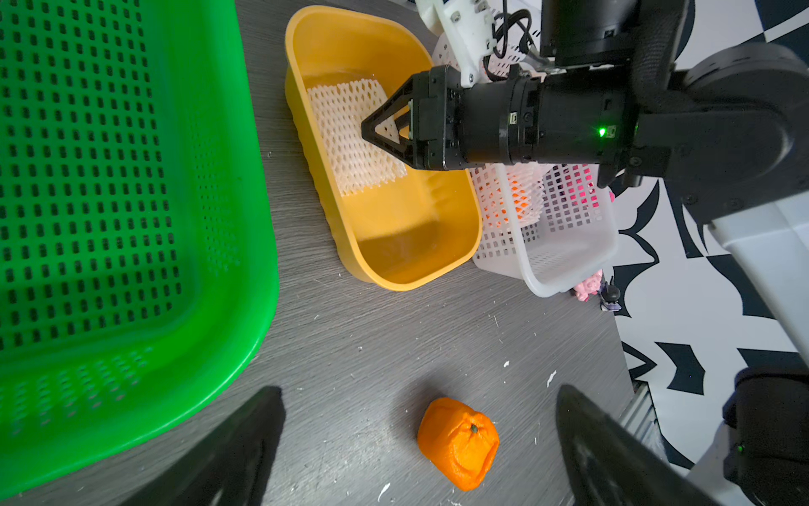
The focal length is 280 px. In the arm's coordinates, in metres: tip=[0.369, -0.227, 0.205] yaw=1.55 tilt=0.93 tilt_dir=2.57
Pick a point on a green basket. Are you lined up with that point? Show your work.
Green basket: at (139, 260)
Where the gripper would land if lowered vertically: (286, 359)
Gap right in the image ≈ -0.105 m
Gap up in the image ≈ 0.066 m
Image right, in the arm's axes = (cos(yaw), sin(yaw)) = (cos(1.55), sin(1.55)) = (0.021, 1.000)
Image up, in the arm's axes = (-sin(yaw), cos(yaw)) = (-1.000, 0.021)
Move = gap right × image right + gap up × image up = -0.105 × (0.021, 1.000) + 0.066 × (-1.000, 0.021) = (-0.068, -0.104) m
Target = tip + move = (0.369, -0.227) + (-0.068, -0.104) = (0.301, -0.331) m
Distance to move = √((-0.068)² + (-0.104)²) = 0.124 m
Lined up (within 0.02 m)? 0.124 ≥ 0.02, so no
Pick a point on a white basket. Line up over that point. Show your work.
White basket: at (563, 245)
Where the gripper would land if lowered vertically: (286, 359)
Gap right in the image ≈ 0.394 m
Gap up in the image ≈ 0.146 m
Image right, in the arm's axes = (cos(yaw), sin(yaw)) = (cos(1.55), sin(1.55)) = (0.021, 1.000)
Image up, in the arm's axes = (-sin(yaw), cos(yaw)) = (-1.000, 0.021)
Move = gap right × image right + gap up × image up = 0.394 × (0.021, 1.000) + 0.146 × (-1.000, 0.021) = (-0.138, 0.397) m
Target = tip + move = (0.369, -0.227) + (-0.138, 0.397) = (0.231, 0.170) m
Distance to move = √((-0.138)² + 0.397²) = 0.420 m
Lined up before moving (within 0.02 m)? 0.420 ≥ 0.02, so no
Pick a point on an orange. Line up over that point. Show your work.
Orange: at (459, 440)
Where the gripper would land if lowered vertically: (286, 359)
Gap right in the image ≈ 0.147 m
Gap up in the image ≈ -0.069 m
Image right, in the arm's axes = (cos(yaw), sin(yaw)) = (cos(1.55), sin(1.55)) = (0.021, 1.000)
Image up, in the arm's axes = (-sin(yaw), cos(yaw)) = (-1.000, 0.021)
Move = gap right × image right + gap up × image up = 0.147 × (0.021, 1.000) + (-0.069) × (-1.000, 0.021) = (0.072, 0.146) m
Target = tip + move = (0.369, -0.227) + (0.072, 0.146) = (0.441, -0.081) m
Distance to move = √(0.072² + 0.146²) = 0.163 m
Lined up before moving (within 0.02 m)? 0.163 ≥ 0.02, so no
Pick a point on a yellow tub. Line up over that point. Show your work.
Yellow tub: at (405, 229)
Where the gripper would land if lowered vertically: (286, 359)
Gap right in the image ≈ 0.114 m
Gap up in the image ≈ 0.128 m
Image right, in the arm's axes = (cos(yaw), sin(yaw)) = (cos(1.55), sin(1.55)) = (0.021, 1.000)
Image up, in the arm's axes = (-sin(yaw), cos(yaw)) = (-1.000, 0.021)
Move = gap right × image right + gap up × image up = 0.114 × (0.021, 1.000) + 0.128 × (-1.000, 0.021) = (-0.126, 0.117) m
Target = tip + move = (0.369, -0.227) + (-0.126, 0.117) = (0.243, -0.110) m
Distance to move = √((-0.126)² + 0.117²) = 0.172 m
Lined up before moving (within 0.02 m)? 0.172 ≥ 0.02, so no
